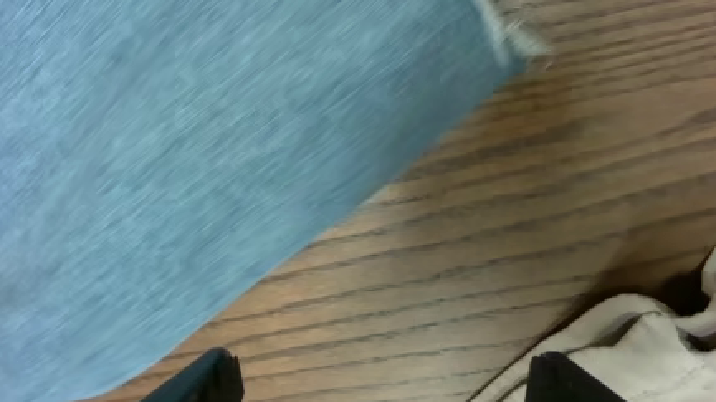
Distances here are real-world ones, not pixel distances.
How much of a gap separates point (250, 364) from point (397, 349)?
0.060m

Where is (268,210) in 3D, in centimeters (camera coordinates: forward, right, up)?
(19.4, -3.2, -0.3)

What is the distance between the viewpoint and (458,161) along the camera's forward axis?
0.570ft

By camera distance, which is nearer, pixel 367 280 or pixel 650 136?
pixel 650 136

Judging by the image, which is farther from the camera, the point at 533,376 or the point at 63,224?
the point at 63,224

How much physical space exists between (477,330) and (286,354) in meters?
0.074

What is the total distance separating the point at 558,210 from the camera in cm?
17.1

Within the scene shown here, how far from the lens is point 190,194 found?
0.200 m

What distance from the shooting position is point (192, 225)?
20.3cm

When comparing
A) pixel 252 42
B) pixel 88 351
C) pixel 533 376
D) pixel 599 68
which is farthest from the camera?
pixel 88 351

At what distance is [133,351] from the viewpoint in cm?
22.7

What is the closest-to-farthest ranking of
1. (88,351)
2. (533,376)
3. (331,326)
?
1. (533,376)
2. (331,326)
3. (88,351)

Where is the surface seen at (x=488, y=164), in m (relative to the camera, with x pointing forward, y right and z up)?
(0.172, 0.042, 0.012)

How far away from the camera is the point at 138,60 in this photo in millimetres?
189

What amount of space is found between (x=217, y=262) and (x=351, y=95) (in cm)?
8.2

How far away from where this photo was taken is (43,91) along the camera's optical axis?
202 mm

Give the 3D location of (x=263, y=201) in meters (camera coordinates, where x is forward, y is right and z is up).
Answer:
(0.194, -0.033, 0.000)

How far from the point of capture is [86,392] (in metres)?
0.239

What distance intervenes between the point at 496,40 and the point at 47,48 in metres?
0.159

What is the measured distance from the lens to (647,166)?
160mm

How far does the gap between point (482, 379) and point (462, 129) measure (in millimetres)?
91

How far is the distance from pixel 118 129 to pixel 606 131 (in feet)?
0.552

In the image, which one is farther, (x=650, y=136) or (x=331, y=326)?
(x=331, y=326)
